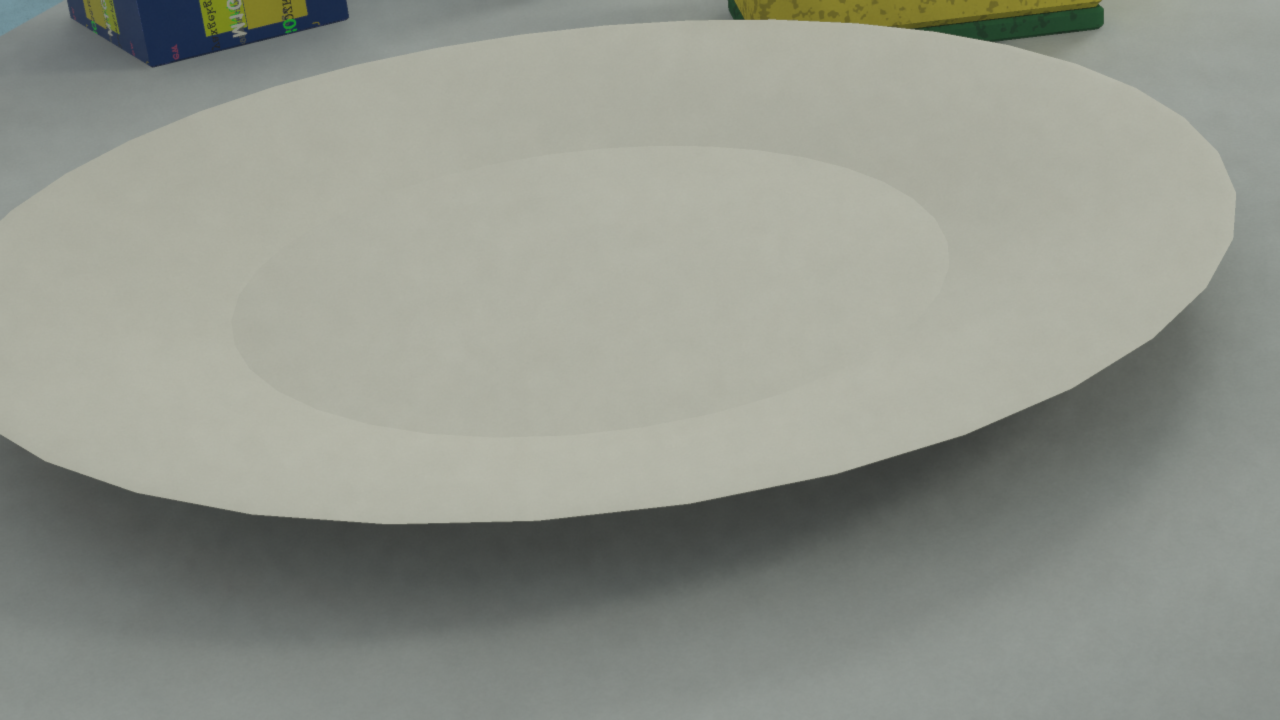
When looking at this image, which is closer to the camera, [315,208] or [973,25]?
[315,208]

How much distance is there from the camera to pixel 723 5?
22.95 inches

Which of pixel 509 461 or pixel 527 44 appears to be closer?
pixel 509 461

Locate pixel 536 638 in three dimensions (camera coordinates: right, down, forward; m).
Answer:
(-0.015, 0.041, 0.289)

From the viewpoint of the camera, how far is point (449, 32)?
58.4 centimetres

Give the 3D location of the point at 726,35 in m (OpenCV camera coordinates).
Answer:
(0.022, -0.081, 0.496)

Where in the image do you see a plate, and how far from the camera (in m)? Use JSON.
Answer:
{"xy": [596, 270], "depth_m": 0.401}

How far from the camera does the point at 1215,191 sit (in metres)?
0.371

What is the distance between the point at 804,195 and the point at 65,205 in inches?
6.26

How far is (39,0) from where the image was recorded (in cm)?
388.1

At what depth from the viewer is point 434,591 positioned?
0.304 metres

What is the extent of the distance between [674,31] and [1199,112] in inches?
5.12

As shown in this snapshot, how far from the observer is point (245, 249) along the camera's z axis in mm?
425

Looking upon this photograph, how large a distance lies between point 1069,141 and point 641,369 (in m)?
0.116

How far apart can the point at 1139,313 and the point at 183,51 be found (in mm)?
343

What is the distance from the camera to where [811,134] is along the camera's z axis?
45.5cm

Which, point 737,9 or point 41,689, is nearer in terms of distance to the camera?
point 41,689

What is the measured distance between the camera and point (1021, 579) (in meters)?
0.291
